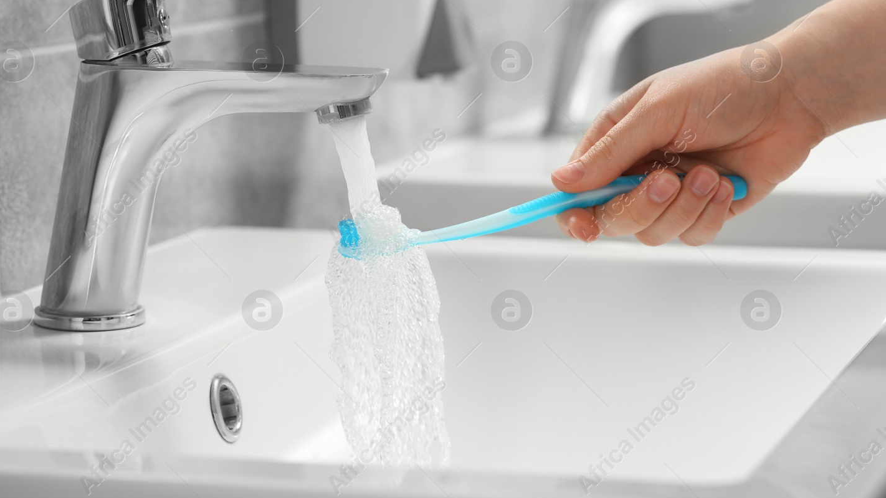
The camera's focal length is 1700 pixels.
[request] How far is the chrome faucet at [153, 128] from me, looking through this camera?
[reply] ~72.6 cm
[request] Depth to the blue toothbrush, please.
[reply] ~73.8 cm
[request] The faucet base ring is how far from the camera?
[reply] ~74.2 cm
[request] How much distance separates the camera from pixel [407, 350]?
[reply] ~71.3 cm
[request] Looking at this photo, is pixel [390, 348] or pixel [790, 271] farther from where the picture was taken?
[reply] pixel [790, 271]
